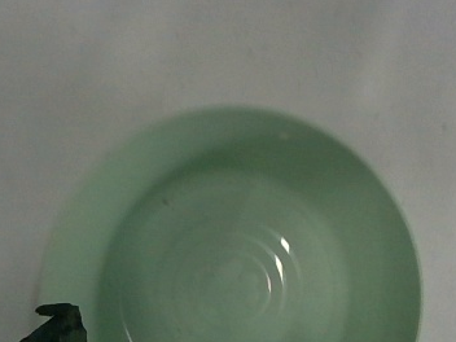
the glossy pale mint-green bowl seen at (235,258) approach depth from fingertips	3.4 in
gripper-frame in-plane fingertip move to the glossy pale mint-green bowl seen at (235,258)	0.7 in left, then 1.8 in down
